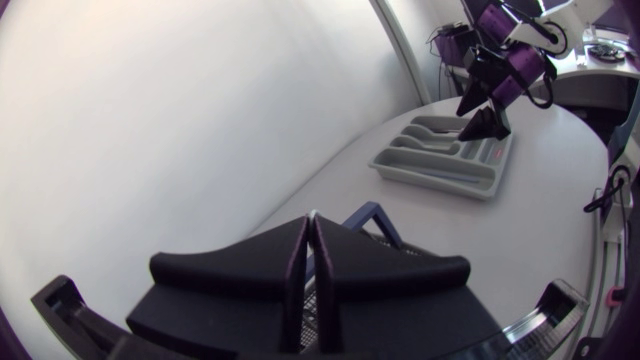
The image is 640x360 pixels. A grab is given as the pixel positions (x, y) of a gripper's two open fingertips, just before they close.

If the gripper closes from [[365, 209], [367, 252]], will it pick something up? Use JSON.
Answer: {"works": true}

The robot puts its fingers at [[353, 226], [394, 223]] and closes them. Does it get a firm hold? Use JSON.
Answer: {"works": true}

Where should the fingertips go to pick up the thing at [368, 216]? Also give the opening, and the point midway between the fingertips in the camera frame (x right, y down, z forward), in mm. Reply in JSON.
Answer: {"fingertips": [[344, 245], [399, 208]], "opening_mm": 80, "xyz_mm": [73, 76, 254]}

